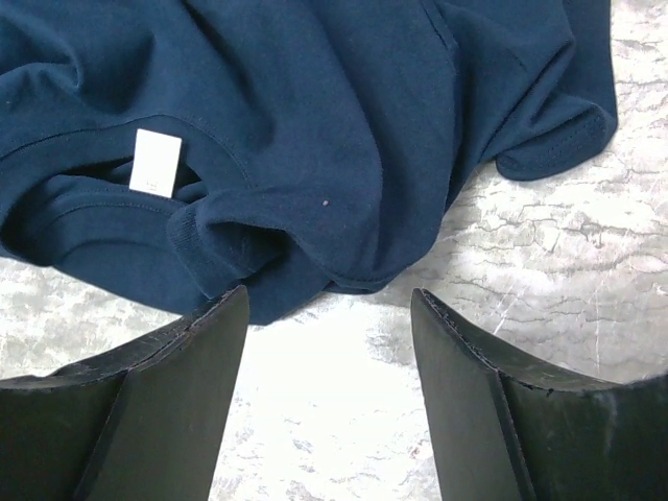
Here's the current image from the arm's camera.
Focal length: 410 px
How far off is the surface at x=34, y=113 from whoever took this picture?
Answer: 24.1cm
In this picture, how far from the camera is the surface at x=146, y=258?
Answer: 24.1cm
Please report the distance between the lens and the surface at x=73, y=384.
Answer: 6.1cm
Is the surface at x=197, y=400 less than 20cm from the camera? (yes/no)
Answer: yes
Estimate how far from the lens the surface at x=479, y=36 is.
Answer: 18.1cm
